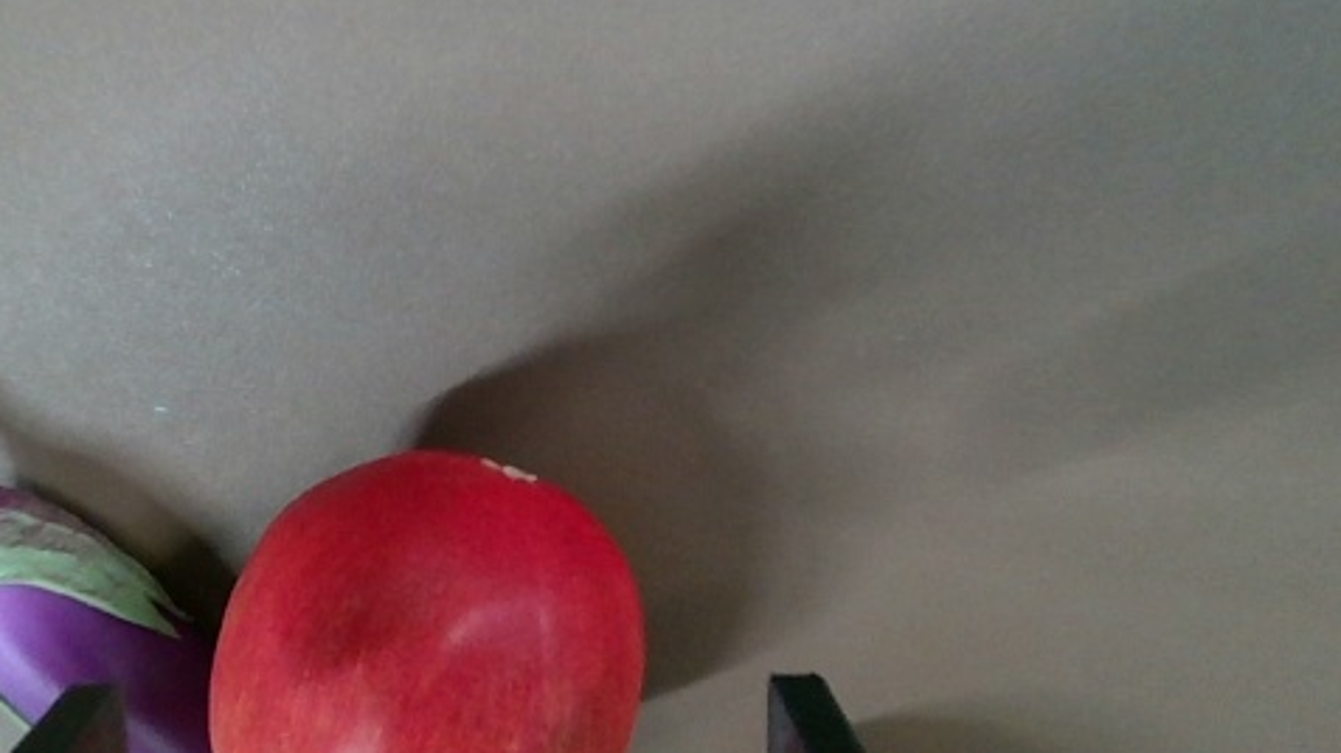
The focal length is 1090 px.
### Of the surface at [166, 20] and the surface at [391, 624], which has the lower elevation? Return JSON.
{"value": "surface at [166, 20]"}

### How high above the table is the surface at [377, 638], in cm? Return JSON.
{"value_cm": 6.5}

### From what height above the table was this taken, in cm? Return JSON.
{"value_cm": 19.5}

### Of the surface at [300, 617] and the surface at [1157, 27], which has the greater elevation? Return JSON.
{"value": "surface at [300, 617]"}

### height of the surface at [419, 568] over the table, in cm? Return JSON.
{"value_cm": 5.7}

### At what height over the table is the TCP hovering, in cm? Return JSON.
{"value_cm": 6.1}

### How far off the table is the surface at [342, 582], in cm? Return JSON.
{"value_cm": 6.0}

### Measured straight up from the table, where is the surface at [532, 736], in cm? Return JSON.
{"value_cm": 6.3}

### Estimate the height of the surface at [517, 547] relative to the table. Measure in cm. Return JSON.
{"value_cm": 4.8}

